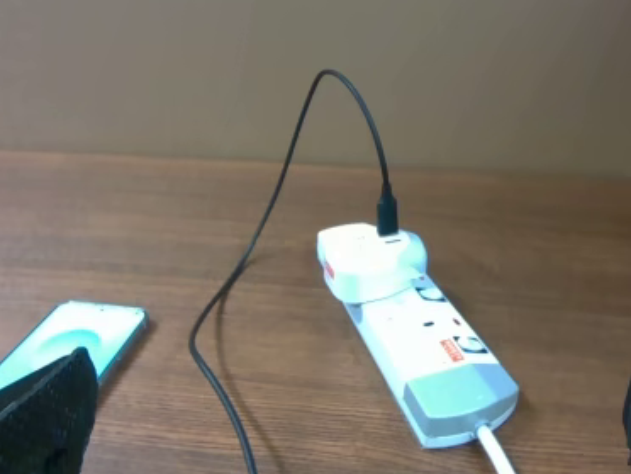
Q1. Would the gripper still be short of the phone after advancing 0.09m in the direction it points? Reply YES or NO.
A1. YES

Q2. What side-to-side motion aligns the claw with the phone (meters)?
A2. 0.177m left

